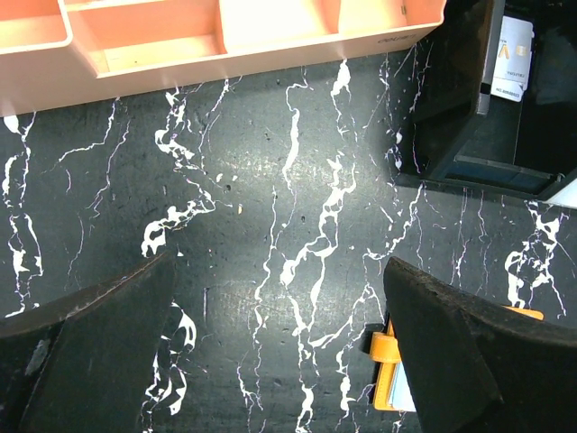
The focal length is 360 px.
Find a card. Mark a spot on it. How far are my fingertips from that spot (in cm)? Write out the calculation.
Where the fingertips would meet: at (277, 264), depth ≈ 14.9 cm
Card: at (514, 49), depth ≈ 30.7 cm
Ahead = object depth - fingertip depth = 30.7 - 14.9 = 15.8 cm
Right of the fingertips ≈ 20.6 cm
Down from the fingertips ≈ -16.8 cm
Distance = √(ahead² + right² + down²) = √(15.8² + 20.6² + (-16.8)²) = 30.9 cm
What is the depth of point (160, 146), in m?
0.26
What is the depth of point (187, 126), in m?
0.26
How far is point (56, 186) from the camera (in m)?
0.25
